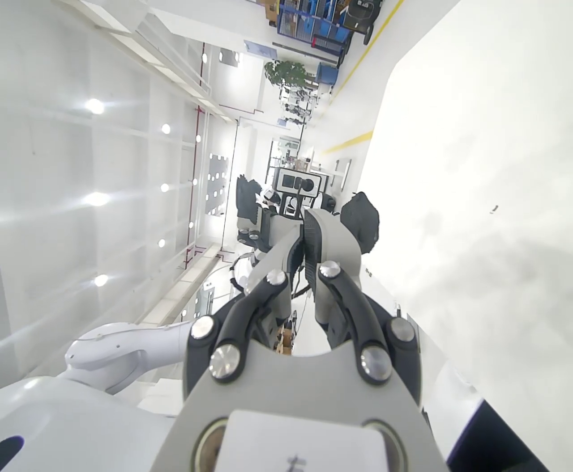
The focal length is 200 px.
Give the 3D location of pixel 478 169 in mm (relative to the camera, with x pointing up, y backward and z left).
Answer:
(73, -283, -248)

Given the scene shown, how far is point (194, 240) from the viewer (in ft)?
22.968

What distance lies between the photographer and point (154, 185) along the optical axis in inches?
205.93

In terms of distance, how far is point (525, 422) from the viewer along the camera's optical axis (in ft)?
0.615

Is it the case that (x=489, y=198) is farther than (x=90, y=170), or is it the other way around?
(x=90, y=170)

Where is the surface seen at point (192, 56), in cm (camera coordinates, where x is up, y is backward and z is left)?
(460.0, -560.3, 310.9)

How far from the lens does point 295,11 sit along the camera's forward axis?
3.437 metres

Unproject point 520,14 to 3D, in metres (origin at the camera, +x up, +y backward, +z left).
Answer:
(0.271, -0.257, -0.286)

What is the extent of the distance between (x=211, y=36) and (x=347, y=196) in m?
4.459

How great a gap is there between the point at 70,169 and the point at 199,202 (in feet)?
11.674

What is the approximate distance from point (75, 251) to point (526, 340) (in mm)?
5602

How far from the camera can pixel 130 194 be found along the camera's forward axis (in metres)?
4.600

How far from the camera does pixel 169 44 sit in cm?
478.4

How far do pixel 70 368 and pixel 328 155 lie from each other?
4.192 metres

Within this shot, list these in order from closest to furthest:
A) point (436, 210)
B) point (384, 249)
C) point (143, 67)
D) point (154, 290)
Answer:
point (436, 210) → point (384, 249) → point (143, 67) → point (154, 290)

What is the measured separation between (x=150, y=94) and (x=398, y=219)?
22.078 feet

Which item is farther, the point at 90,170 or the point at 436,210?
the point at 90,170

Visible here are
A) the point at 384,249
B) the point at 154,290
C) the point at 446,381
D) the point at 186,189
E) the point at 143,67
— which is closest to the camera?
the point at 384,249

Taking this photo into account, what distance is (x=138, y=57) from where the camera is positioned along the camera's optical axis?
4.434 m

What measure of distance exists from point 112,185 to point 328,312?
18.963 feet

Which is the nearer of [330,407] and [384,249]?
[330,407]

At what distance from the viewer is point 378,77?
2.391 m

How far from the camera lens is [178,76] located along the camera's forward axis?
507.0 cm
